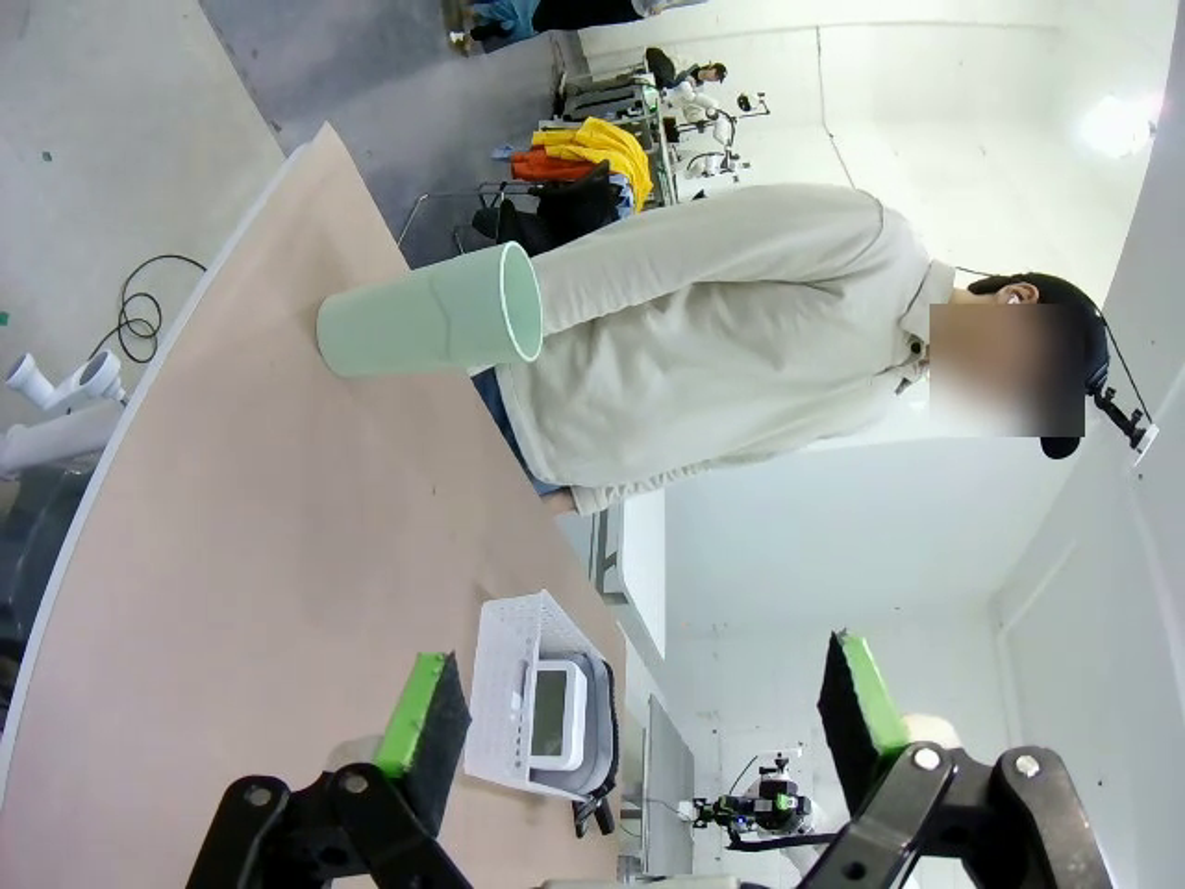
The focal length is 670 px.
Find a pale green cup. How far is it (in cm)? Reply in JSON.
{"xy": [436, 321], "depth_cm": 44.6}
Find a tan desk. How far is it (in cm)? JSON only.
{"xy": [224, 558], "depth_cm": 36.7}
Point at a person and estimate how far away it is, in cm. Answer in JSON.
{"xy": [723, 341], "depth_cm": 86.8}
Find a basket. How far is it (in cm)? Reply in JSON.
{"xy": [497, 712], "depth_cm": 65.5}
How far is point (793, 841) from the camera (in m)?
1.003
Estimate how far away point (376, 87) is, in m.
2.036
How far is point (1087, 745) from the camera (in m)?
2.226
